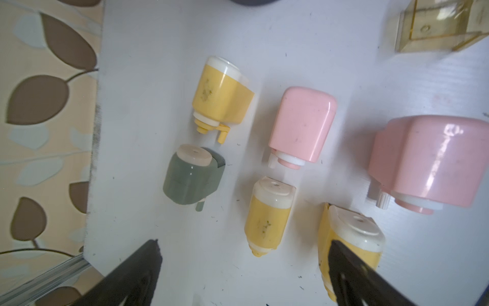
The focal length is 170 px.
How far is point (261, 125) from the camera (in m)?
0.257
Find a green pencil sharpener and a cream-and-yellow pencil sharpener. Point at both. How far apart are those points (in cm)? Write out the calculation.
Green pencil sharpener: at (196, 167), depth ≈ 21.9 cm
Cream-and-yellow pencil sharpener: at (223, 98), depth ≈ 19.6 cm
Offset across the image ≈ 8.5 cm
Depth offset = 21.9 − 19.6 = 2.3 cm
Distance = √(offset across the image² + depth offset²) = √(8.5² + 2.3²) = 8.8 cm
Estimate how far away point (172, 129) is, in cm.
32.2
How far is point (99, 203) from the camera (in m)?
0.427
